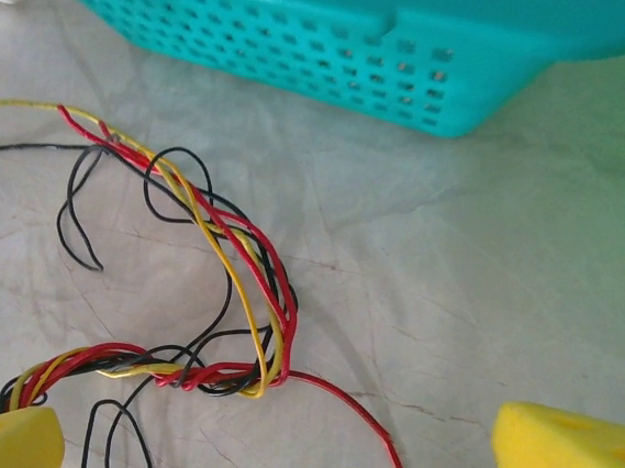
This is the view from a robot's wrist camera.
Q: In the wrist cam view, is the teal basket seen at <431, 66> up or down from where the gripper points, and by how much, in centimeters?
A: Up by 6.9 centimeters.
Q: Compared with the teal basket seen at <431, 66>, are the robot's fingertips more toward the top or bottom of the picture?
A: Bottom.
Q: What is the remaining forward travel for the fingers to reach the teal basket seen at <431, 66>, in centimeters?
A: 8.1 centimeters.
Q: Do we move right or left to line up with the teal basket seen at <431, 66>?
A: Right.
